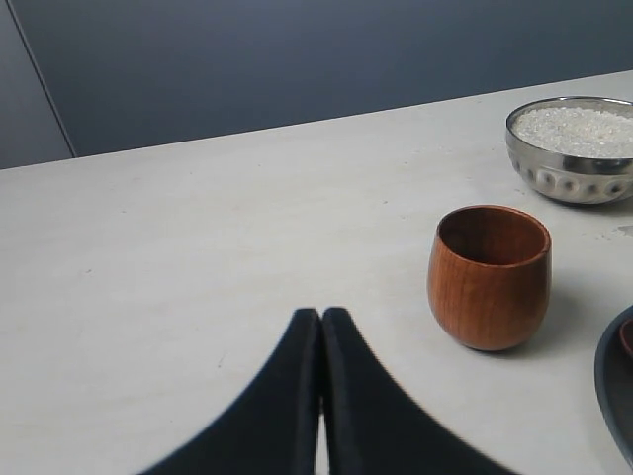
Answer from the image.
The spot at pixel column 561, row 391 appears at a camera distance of 295 millimeters.
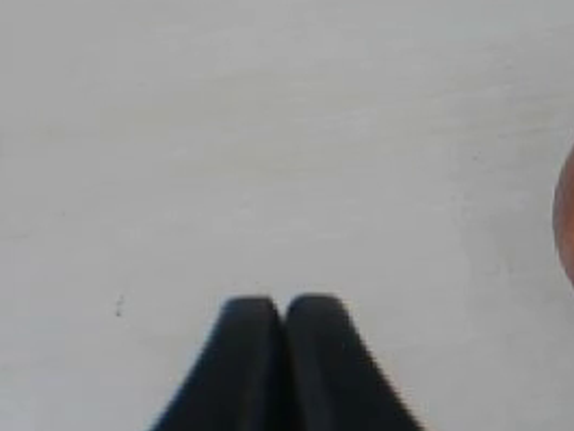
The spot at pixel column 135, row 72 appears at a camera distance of 414 millimeters.
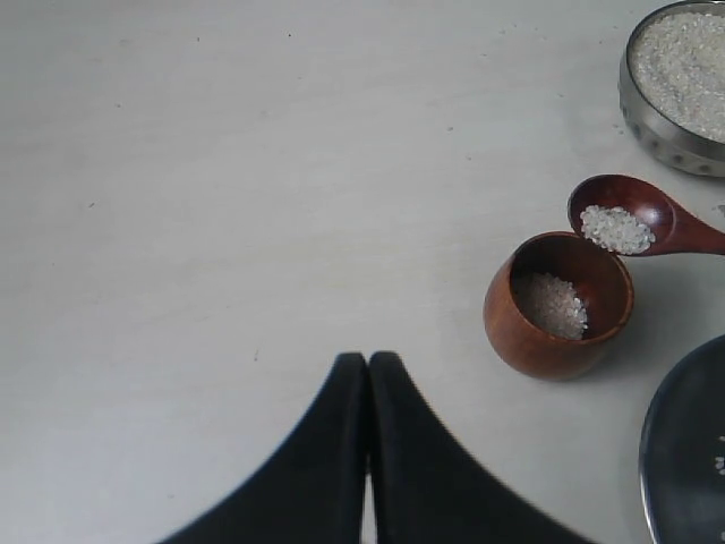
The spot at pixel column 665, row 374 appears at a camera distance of 356 millimeters.
